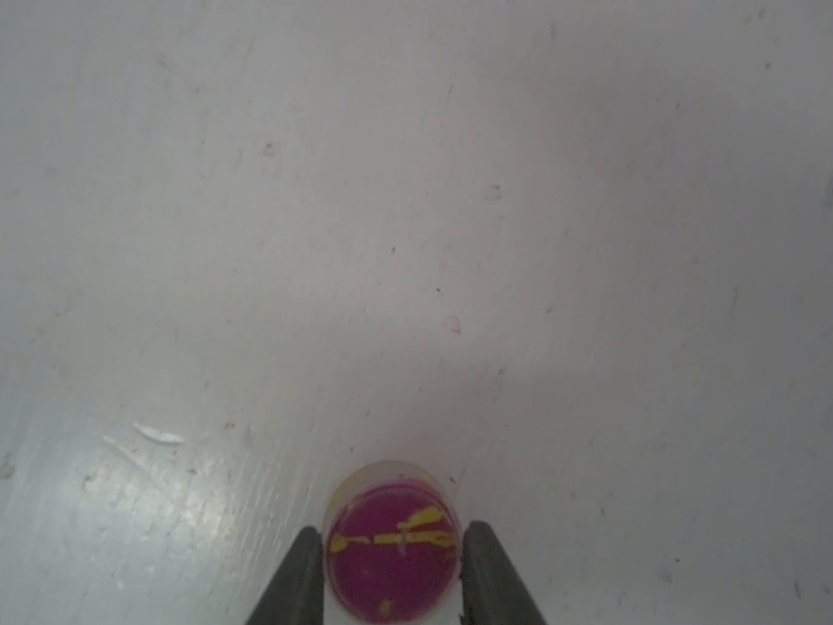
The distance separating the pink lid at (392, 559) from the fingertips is 1.3 centimetres.
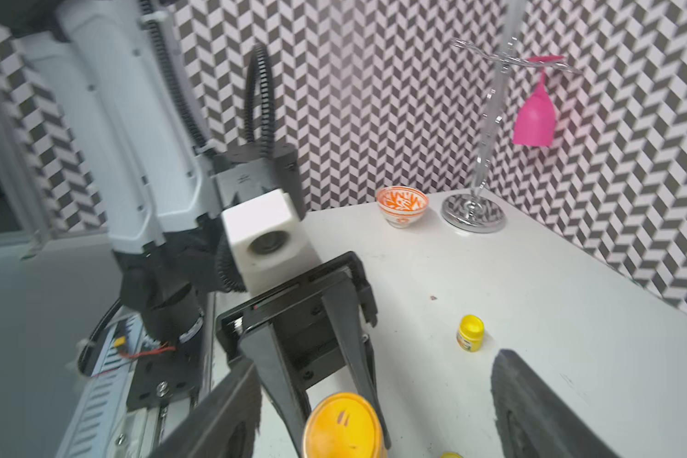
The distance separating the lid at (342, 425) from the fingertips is 5.2 centimetres.
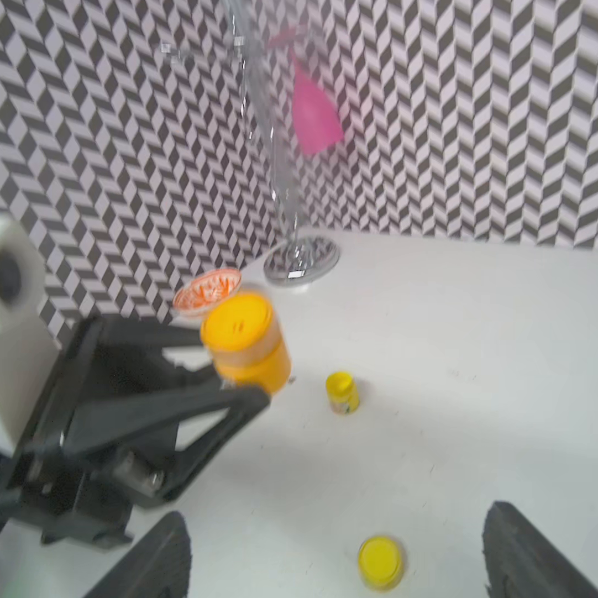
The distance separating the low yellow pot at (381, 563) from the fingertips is 21.9 centimetres.
